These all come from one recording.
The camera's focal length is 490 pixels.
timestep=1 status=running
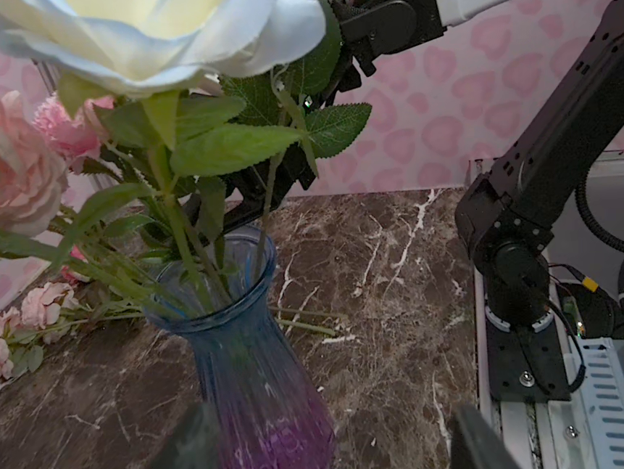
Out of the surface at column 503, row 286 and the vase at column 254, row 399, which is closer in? It looks like the vase at column 254, row 399 is nearer.
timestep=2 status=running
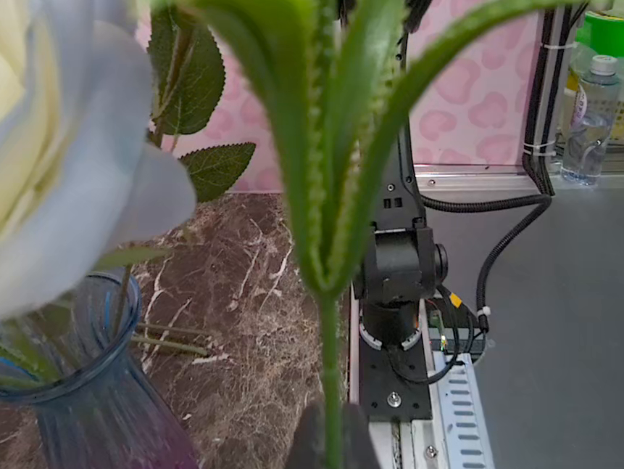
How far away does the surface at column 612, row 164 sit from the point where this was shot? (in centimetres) 76.2 cm.
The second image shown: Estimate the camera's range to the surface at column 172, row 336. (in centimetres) The depth is 59.8 cm.
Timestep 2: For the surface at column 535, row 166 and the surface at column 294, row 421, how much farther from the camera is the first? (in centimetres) The surface at column 535, row 166 is 22.6 cm farther back.
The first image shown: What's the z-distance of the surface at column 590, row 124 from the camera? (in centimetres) It's about 37.9 cm away.
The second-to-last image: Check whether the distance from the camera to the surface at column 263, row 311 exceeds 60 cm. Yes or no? No.
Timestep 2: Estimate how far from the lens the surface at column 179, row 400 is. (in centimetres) It's 53.6 cm away.
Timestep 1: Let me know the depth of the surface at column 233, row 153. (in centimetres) 21.1 cm from the camera.
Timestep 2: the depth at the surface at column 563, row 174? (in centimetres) It's 74.1 cm away.
